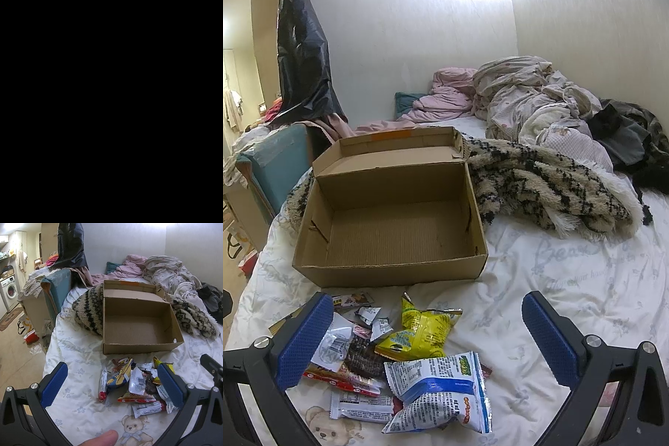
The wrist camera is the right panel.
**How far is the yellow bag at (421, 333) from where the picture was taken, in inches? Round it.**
About 9 inches

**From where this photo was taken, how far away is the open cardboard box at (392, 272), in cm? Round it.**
About 30 centimeters

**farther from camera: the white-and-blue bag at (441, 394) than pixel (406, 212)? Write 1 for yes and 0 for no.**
0

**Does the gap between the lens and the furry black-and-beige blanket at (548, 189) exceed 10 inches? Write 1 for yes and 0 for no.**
1

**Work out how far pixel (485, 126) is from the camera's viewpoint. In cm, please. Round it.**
About 122 centimeters

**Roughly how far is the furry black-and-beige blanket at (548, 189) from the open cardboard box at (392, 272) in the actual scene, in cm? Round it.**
About 32 centimeters

